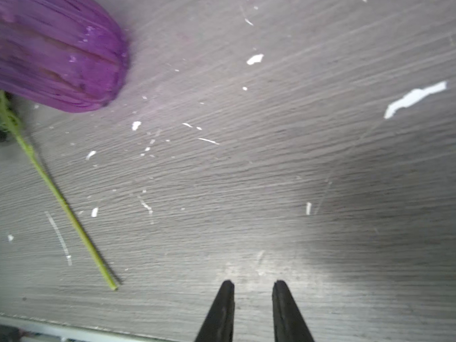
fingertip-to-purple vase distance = 0.244 m
